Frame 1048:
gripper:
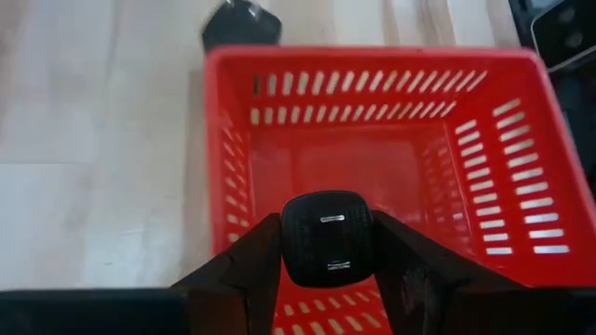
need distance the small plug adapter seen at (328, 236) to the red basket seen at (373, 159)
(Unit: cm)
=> 9.3 cm
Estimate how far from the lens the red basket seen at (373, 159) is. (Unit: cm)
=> 17.4 cm
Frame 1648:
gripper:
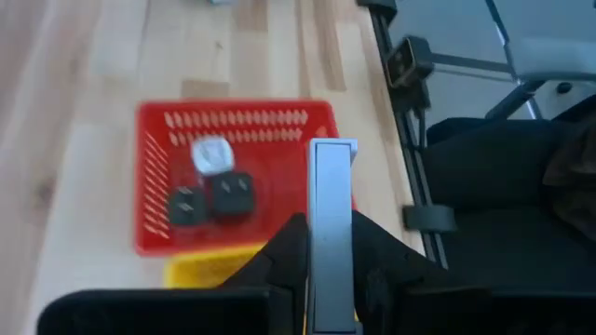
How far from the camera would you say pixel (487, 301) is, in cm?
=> 3.5 cm
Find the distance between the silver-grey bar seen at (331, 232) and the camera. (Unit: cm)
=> 9.2 cm
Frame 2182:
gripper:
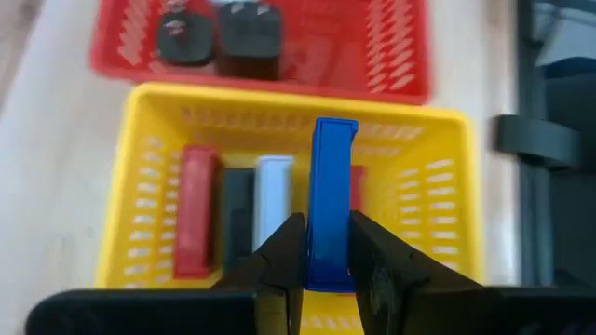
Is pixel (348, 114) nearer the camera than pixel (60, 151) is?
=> yep
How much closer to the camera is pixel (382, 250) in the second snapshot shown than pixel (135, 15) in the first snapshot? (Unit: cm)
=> 10.2 cm
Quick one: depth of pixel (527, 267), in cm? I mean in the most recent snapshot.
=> 18.8 cm
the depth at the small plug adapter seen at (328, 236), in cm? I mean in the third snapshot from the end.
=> 9.2 cm
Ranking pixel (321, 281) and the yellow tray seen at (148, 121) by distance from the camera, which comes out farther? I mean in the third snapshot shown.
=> the yellow tray seen at (148, 121)
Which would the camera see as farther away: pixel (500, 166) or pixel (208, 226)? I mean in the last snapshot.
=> pixel (500, 166)
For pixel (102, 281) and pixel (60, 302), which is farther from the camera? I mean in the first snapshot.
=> pixel (102, 281)
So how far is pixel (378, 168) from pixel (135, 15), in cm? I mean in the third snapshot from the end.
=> 16.8 cm
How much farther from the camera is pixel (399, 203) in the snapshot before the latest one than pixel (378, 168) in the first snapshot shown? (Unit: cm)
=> 13.2 cm
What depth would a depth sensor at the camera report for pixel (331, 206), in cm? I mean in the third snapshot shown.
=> 10.2 cm
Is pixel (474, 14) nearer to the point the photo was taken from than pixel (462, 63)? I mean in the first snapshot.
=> nope
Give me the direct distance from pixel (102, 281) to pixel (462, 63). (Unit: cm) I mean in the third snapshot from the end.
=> 19.4 cm
